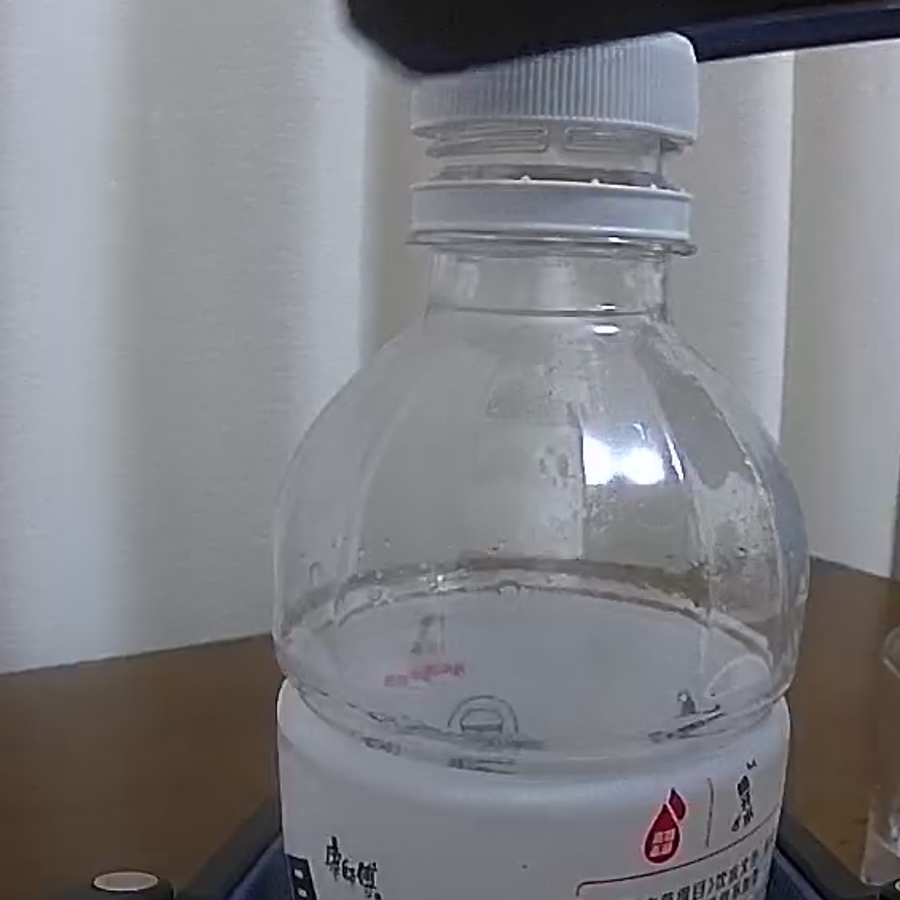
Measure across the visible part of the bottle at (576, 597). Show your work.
Actual span ~ 5.5 cm
Edges: (275, 604), (805, 593)
Apparent span = sqrt((805 - 275)**2 + (604 - 593)**2) = 530 px
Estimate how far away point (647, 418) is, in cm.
11.4
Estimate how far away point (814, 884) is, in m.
0.122
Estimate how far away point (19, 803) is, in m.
0.350
